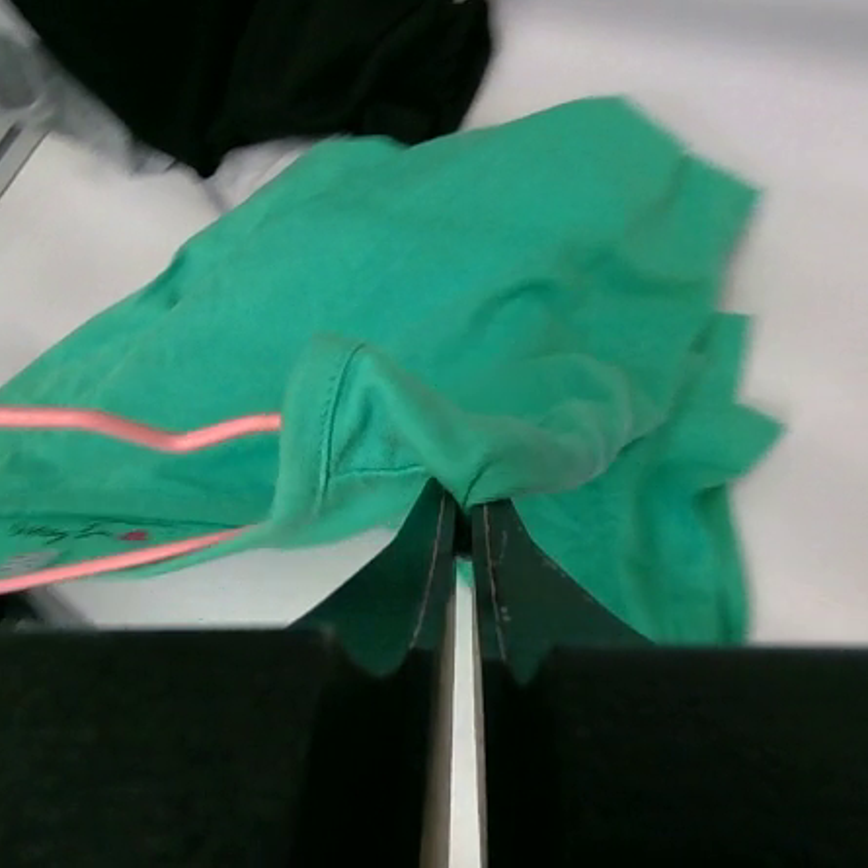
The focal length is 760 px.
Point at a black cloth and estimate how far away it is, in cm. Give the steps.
Location: (357, 47)
Endpoints: (51, 53), (490, 53)
Span in the image = 490 − 51 = 439 px
Physical span ≈ 24.2 cm
Distance = focal length × physical span ÷ span in the image = 760 × 24.2 ÷ 439 = 41.9 cm
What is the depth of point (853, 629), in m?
0.299
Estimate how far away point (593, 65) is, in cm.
44.7
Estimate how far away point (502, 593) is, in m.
0.090
